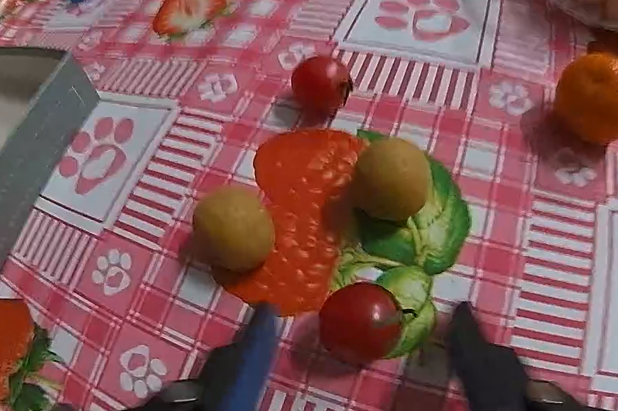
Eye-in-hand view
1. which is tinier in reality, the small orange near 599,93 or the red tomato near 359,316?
The red tomato.
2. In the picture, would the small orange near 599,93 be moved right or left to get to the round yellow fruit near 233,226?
Left.
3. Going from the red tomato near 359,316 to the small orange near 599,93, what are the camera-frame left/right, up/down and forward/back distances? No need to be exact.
3 inches right, 3 inches up, 1 inch forward.
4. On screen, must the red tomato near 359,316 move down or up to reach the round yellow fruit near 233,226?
Up.
